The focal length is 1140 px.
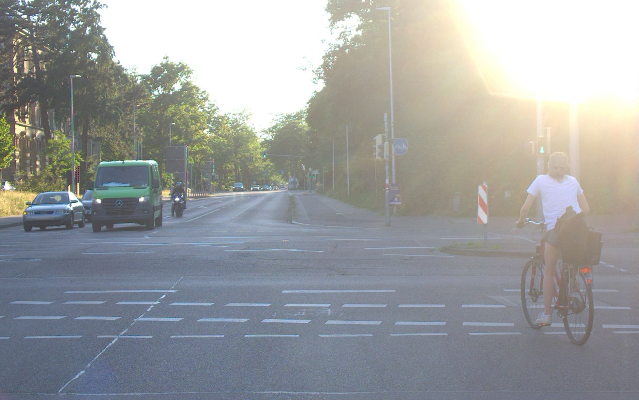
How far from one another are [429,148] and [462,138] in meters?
2.40

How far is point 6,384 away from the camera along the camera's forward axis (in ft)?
27.9

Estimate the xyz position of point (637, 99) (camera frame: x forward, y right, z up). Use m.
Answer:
(39.52, 11.10, 3.32)

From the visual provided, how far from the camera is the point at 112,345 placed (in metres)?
10.6

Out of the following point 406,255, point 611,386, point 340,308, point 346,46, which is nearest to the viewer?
point 611,386

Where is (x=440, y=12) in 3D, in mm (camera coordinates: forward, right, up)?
(48771, 5268, 7786)

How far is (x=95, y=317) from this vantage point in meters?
12.8

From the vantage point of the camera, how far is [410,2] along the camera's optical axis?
54.3m

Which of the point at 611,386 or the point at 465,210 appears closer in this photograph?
the point at 611,386

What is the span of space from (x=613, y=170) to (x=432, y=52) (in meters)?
12.4

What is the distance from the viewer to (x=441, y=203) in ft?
149

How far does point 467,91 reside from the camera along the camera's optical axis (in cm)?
5121

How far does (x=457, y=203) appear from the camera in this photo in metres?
45.0

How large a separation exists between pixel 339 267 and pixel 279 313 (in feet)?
22.2

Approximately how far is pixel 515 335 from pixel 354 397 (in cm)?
352

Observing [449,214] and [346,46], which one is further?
[346,46]

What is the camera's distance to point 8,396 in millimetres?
8033

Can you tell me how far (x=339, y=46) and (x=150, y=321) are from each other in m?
43.7

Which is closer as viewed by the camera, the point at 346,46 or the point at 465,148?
the point at 465,148

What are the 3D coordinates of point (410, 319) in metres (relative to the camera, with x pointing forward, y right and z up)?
(12.48, 1.02, -1.34)

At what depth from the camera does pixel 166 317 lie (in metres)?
12.8

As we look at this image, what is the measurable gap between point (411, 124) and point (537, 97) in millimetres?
6794

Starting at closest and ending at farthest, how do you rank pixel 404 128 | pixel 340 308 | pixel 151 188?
pixel 340 308
pixel 151 188
pixel 404 128
